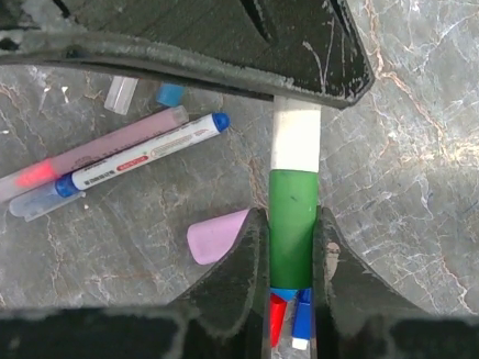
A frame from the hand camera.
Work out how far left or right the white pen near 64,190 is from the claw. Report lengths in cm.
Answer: 12.8 centimetres left.
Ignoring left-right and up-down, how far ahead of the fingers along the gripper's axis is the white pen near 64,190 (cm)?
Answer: Approx. 7.3 centimetres.
